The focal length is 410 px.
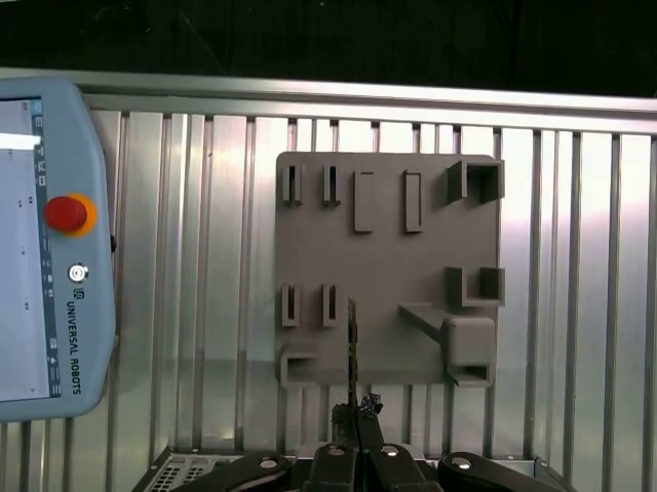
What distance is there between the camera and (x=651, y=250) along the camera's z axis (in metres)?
0.39

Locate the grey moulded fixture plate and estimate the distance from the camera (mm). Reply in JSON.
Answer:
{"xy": [390, 257], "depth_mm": 378}

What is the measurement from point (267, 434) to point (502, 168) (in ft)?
1.05

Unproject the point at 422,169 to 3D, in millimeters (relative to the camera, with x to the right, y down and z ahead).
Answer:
(87, -75, 378)

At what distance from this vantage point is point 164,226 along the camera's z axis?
376 mm

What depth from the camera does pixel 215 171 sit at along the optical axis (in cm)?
37.8

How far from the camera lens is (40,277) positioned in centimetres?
34.3

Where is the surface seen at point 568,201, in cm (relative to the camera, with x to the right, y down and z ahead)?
(23.2, -4.7, 39.0)

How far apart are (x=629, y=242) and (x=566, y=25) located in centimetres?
112.1

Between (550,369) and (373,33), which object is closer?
(550,369)

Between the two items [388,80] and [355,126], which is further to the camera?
[388,80]

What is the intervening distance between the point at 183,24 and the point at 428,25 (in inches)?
28.13

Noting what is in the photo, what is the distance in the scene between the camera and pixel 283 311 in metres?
0.36

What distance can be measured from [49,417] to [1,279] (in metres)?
0.12

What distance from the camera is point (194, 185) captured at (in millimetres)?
378

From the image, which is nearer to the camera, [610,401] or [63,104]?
[63,104]

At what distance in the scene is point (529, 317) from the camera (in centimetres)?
38.7

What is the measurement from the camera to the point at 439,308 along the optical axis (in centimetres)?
37.9
